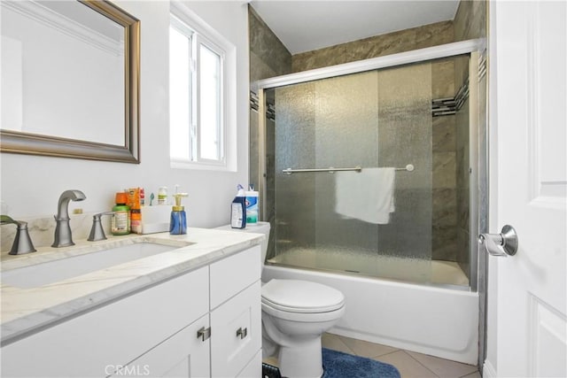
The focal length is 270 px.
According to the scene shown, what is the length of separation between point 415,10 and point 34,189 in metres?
2.60

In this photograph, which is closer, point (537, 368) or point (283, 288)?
point (537, 368)

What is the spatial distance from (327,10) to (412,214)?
5.47 feet

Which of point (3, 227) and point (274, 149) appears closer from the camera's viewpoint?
point (3, 227)

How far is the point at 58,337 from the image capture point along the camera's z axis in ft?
1.46

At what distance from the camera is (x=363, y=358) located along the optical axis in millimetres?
1506

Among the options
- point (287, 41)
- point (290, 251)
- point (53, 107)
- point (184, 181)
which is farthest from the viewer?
point (287, 41)

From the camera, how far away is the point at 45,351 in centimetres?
43

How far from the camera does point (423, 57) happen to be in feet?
5.47

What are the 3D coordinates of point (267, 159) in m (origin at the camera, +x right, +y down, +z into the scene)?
(-0.13, -0.23, 2.15)

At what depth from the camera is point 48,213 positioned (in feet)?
2.88

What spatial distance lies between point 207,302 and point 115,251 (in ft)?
1.39

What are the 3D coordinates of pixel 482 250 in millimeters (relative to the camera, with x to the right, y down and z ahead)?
(1053, 324, 1428)

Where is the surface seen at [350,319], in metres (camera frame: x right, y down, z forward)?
(0.42, 0.82, 1.70)

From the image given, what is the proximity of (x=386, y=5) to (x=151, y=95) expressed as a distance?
6.15ft

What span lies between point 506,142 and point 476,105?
3.85 ft

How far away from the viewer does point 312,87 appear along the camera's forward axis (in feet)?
6.60

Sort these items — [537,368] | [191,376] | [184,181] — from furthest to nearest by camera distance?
[184,181]
[191,376]
[537,368]

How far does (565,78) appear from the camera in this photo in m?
0.40

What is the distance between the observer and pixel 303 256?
2021mm

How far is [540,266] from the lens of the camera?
45cm

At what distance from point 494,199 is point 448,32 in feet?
5.65

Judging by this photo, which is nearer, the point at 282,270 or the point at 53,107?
the point at 53,107
